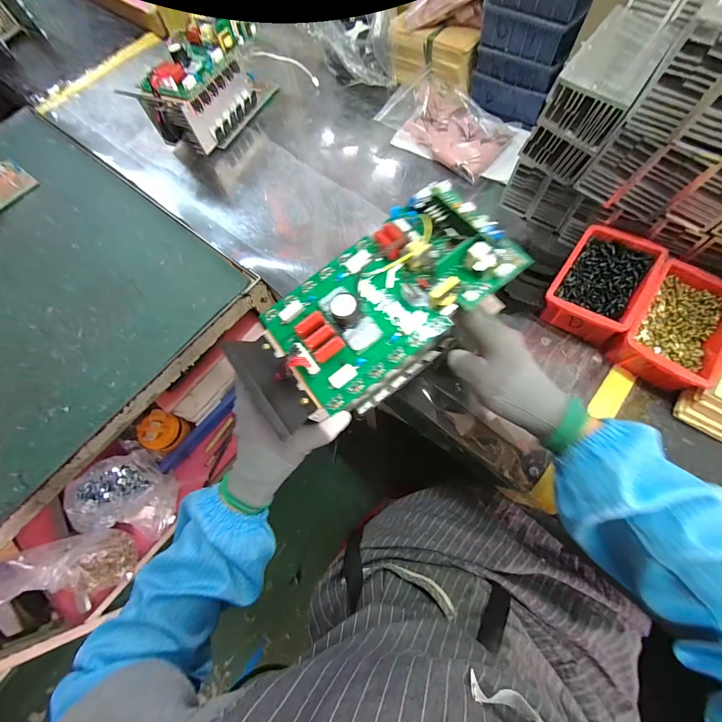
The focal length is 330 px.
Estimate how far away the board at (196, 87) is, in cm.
59.6
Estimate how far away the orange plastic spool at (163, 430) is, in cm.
76.6
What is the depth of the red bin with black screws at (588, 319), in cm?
43.9
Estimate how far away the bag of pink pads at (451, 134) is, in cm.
58.6
